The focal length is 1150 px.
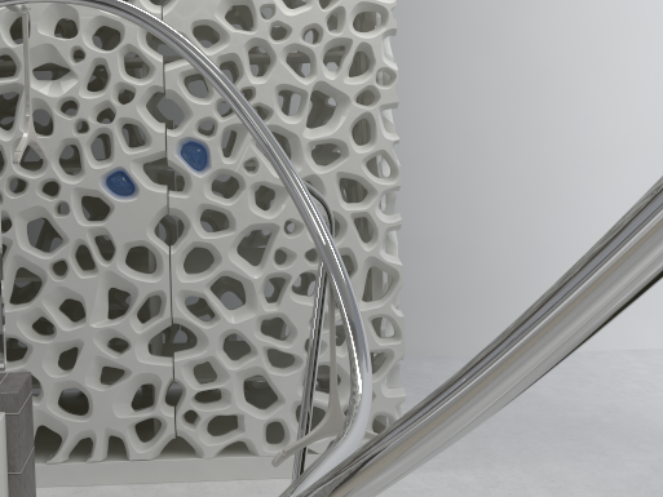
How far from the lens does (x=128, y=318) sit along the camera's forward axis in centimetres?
489

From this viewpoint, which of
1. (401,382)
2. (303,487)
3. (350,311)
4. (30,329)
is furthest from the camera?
(401,382)

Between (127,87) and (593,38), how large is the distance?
3572 mm

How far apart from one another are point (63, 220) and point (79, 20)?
2.80 feet

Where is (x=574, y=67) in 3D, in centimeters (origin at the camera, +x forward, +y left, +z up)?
(728, -152, 114)

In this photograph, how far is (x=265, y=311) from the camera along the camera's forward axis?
4957 mm

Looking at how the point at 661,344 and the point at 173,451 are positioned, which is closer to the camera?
the point at 173,451

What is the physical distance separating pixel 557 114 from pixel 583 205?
1.98ft

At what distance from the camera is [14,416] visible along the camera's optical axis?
2517mm

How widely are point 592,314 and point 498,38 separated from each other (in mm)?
6348

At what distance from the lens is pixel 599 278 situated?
40.2 inches

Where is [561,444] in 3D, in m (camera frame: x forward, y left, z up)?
(5.53, -1.06, -0.90)

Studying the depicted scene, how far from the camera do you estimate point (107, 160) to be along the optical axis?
4841 mm

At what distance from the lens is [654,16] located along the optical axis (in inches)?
287

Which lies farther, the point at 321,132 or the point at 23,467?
the point at 321,132

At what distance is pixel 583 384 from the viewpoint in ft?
21.9

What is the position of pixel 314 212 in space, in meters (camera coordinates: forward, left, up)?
(3.61, 0.05, 0.11)

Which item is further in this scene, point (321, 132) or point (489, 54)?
point (489, 54)

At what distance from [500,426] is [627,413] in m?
0.70

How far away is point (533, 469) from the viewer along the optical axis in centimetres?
517

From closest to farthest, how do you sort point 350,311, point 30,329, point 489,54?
point 350,311, point 30,329, point 489,54

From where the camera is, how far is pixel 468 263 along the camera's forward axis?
7356mm

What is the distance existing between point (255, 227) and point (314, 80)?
0.68 meters
